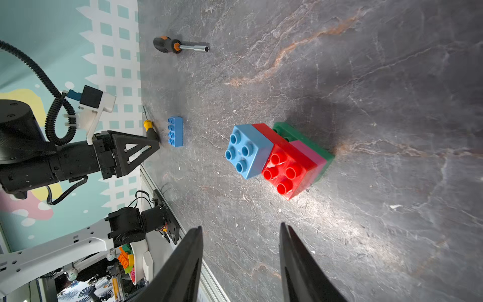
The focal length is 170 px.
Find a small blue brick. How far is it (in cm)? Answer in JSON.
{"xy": [249, 150], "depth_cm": 13.2}
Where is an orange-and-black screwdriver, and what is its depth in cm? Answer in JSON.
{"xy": [166, 45], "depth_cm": 36.1}
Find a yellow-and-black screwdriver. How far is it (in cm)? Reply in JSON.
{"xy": [148, 125], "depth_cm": 55.2}
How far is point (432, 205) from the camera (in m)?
0.119
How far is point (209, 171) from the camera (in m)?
0.335
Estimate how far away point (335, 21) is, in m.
0.150
